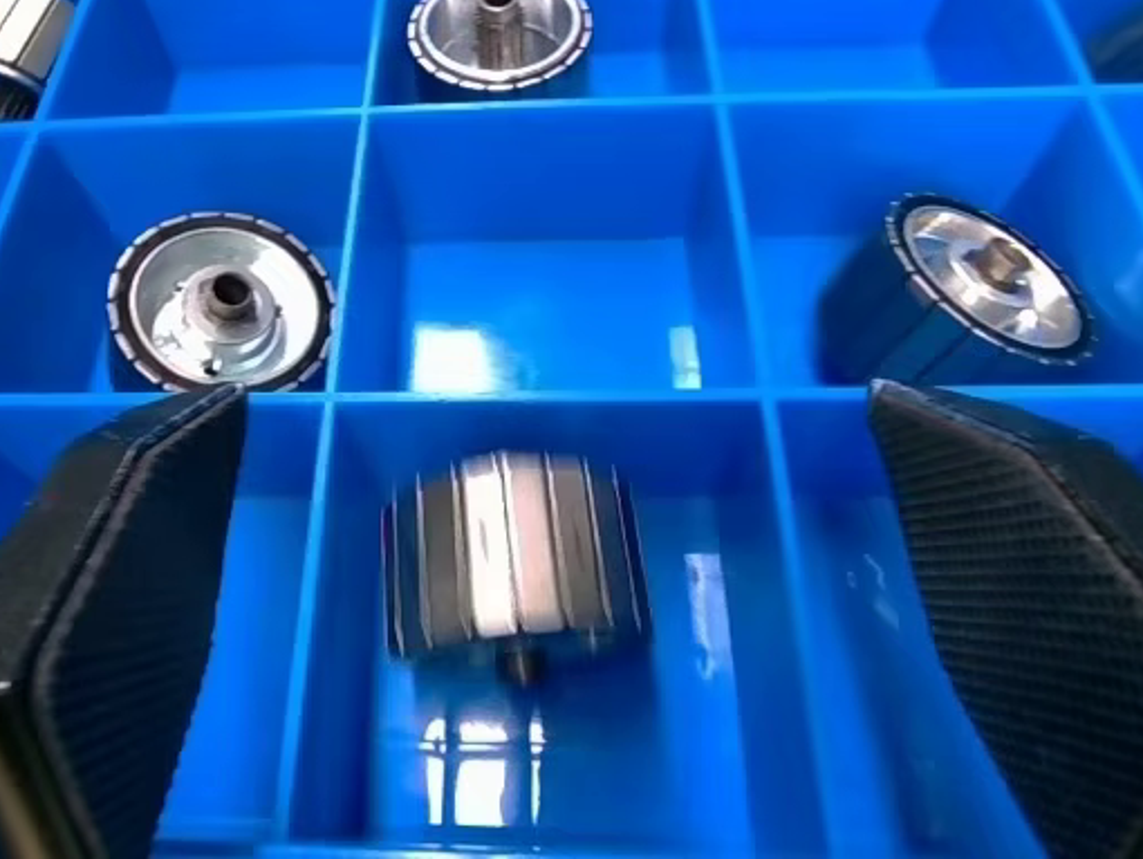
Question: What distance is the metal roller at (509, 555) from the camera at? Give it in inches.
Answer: Close to 4.2 in.

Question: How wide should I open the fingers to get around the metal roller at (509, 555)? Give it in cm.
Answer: Around 3.3 cm, I'd say.

